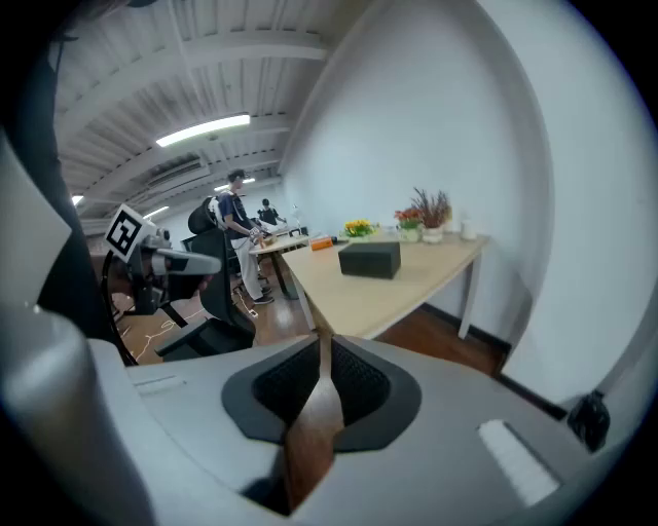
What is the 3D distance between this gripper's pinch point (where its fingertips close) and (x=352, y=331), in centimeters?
24.6

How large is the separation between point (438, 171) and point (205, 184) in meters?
6.15

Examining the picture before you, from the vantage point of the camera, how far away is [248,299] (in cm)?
218.8

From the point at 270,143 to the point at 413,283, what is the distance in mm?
4948

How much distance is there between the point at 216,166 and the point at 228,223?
3.77 m

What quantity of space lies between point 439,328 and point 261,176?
19.918 feet

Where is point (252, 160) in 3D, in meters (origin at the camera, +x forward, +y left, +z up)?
(4.042, 2.347, 3.064)

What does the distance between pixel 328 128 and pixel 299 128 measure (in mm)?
1236

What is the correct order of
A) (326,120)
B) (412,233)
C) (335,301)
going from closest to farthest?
1. (335,301)
2. (412,233)
3. (326,120)

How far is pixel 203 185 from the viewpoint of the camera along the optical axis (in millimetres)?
4068

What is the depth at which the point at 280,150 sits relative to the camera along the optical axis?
4.27m

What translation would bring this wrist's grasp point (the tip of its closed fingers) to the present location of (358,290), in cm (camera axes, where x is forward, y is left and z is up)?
(37.3, -10.3, -4.5)

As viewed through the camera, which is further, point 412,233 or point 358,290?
point 412,233

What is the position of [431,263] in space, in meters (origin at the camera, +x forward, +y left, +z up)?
(0.521, -0.390, -0.016)

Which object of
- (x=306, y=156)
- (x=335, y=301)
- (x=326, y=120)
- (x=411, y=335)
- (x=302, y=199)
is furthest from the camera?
(x=302, y=199)

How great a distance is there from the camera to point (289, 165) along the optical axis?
145.13 inches

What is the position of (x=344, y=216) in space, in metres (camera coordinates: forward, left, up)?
(2.053, -0.230, 0.588)

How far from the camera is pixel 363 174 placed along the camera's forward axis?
1473 mm

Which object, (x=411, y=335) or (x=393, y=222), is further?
(x=393, y=222)

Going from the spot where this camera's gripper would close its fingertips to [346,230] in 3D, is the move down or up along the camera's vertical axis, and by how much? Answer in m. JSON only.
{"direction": "up", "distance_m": 0.216}

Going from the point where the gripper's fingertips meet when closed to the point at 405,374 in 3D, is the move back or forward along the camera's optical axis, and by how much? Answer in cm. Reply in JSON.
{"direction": "back", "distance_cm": 5.2}

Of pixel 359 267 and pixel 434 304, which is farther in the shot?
pixel 434 304

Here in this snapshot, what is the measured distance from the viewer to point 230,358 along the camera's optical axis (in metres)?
0.06

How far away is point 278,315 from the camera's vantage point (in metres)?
1.70

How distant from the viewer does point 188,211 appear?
13.579 feet

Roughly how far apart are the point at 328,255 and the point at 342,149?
4.850ft

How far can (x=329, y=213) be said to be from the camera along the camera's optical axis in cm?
242.2
